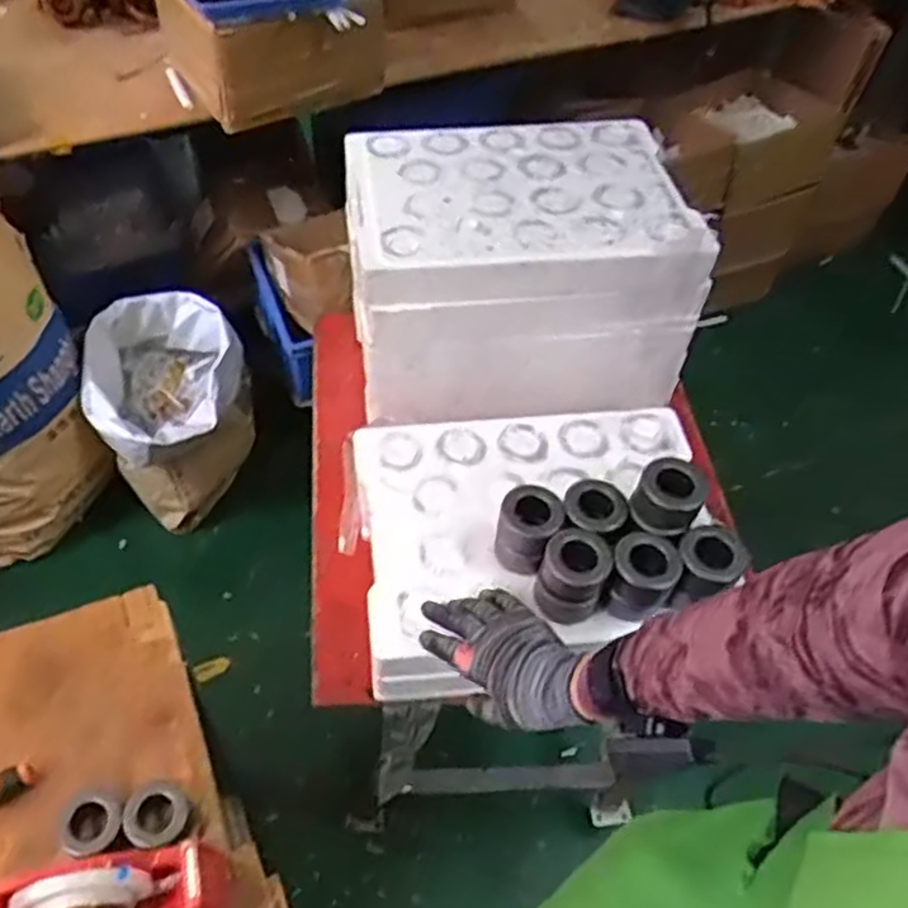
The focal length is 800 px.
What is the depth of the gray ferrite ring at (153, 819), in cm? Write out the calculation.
Opposite edges: (122, 815), (191, 815)
Real span ≈ 6.7 cm
Span in pixels = 191 - 122 = 69 px
Distance from the camera = focal length × real span / span in pixels = 800 × 6.7 / 69 = 77.7 cm
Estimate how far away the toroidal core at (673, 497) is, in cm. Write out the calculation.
Opposite edges: (686, 461), (651, 534)
Real span ≈ 7.7 cm
Span in pixels = √((686 - 651)² + (534 - 461)²) = 81 px
Distance from the camera = focal length × real span / span in pixels = 800 × 7.7 / 81 = 76.0 cm
